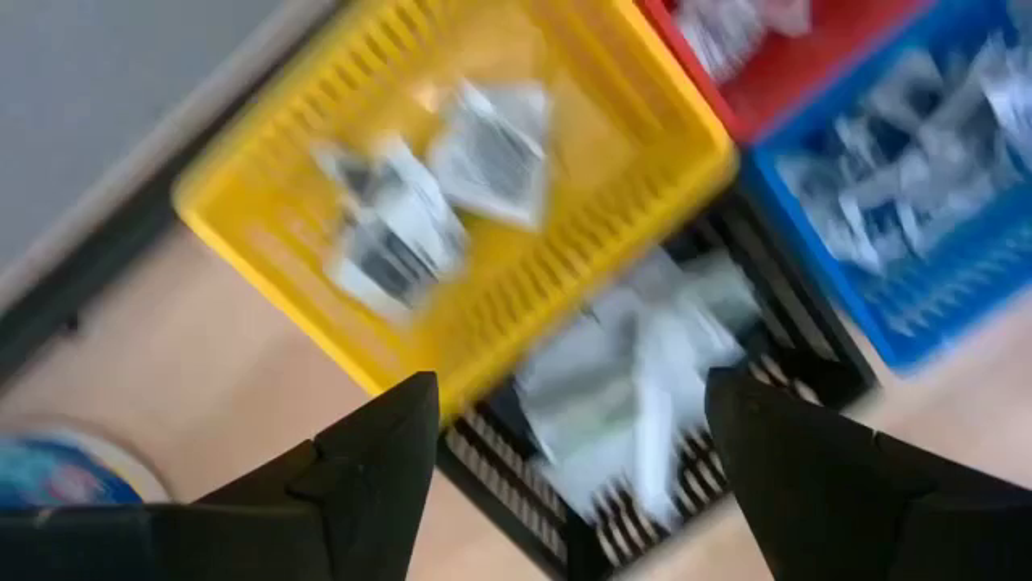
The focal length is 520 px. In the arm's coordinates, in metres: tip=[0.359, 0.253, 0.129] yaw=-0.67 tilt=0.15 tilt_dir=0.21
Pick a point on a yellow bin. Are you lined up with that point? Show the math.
Yellow bin: at (532, 276)
Going straight down, the gripper lands at: (522, 285)
Gap right in the picture ~ 0.005 m
Gap up in the picture ~ 0.002 m
Picture right, in the arm's axes = (cos(yaw), sin(yaw)) = (cos(-0.67), sin(-0.67)) = (0.784, -0.621)
Picture up, in the arm's axes = (-sin(yaw), cos(yaw)) = (0.621, 0.784)
Move = gap right * picture right + gap up * picture up = 0.005 * (0.784, -0.621) + 0.002 * (0.621, 0.784) = (0.005, -0.002) m
New position = tip + move = (0.359, 0.253) + (0.005, -0.002) = (0.364, 0.251) m
Length of the move = sqrt(0.005**2 + (-0.002)**2) = 0.005 m
Lined up (within 0.02 m)? 0.005 < 0.02, so yes
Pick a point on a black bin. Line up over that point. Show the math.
Black bin: at (647, 388)
Going straight down, the gripper lands at: (522, 285)
Gap right in the picture ~ 0.051 m
Gap up in the picture ~ -0.044 m
Picture right, in the arm's axes = (cos(yaw), sin(yaw)) = (cos(-0.67), sin(-0.67)) = (0.784, -0.621)
Picture up, in the arm's axes = (-sin(yaw), cos(yaw)) = (0.621, 0.784)
Move = gap right * picture right + gap up * picture up = 0.051 * (0.784, -0.621) + (-0.044) * (0.621, 0.784) = (0.013, -0.066) m
New position = tip + move = (0.359, 0.253) + (0.013, -0.066) = (0.372, 0.187) m
Length of the move = sqrt(0.013**2 + (-0.066)**2) = 0.067 m
Already lined up (within 0.02 m)? 0.067 >= 0.02, so no
